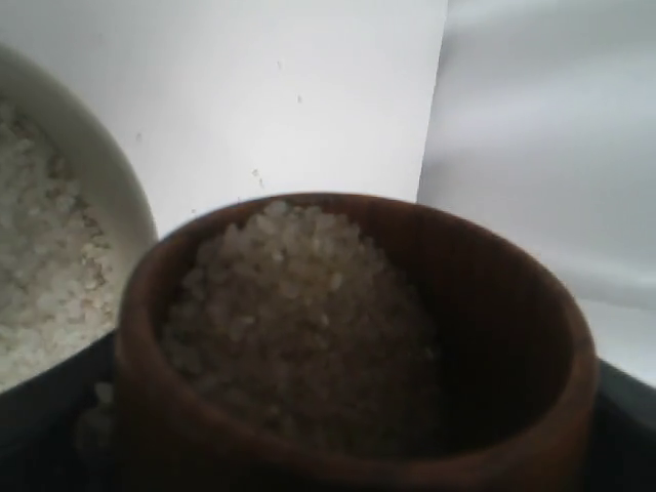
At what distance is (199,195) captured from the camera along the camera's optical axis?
0.847 ft

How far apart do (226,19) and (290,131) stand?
0.263 feet

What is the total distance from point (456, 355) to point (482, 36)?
0.557 m

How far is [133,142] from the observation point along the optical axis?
0.222 metres

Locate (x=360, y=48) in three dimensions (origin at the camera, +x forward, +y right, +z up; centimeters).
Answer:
(41.7, 2.7, 14.6)

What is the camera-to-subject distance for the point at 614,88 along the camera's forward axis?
0.490 metres

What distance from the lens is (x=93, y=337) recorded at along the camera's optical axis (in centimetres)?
15.1

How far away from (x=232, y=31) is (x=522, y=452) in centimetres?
26.7

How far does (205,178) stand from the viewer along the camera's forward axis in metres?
0.262

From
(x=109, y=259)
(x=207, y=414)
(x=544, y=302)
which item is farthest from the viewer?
(x=109, y=259)

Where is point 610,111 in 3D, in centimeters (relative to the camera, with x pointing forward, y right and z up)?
(48.5, 27.0, 10.9)

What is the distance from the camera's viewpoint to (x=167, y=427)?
0.201 feet

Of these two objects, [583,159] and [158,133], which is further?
[583,159]

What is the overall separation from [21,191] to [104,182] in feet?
0.083

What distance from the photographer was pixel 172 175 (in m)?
0.242

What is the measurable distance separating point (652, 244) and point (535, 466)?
0.446m

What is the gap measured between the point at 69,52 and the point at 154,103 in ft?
0.140

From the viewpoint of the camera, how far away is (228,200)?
0.908 ft

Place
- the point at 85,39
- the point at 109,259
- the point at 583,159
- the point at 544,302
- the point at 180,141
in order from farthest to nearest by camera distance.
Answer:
1. the point at 583,159
2. the point at 180,141
3. the point at 85,39
4. the point at 109,259
5. the point at 544,302

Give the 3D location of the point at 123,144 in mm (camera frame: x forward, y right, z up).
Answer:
(218, -87, 35)

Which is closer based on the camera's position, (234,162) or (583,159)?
(234,162)

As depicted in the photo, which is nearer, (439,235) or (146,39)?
(439,235)

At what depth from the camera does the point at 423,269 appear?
4.63 inches
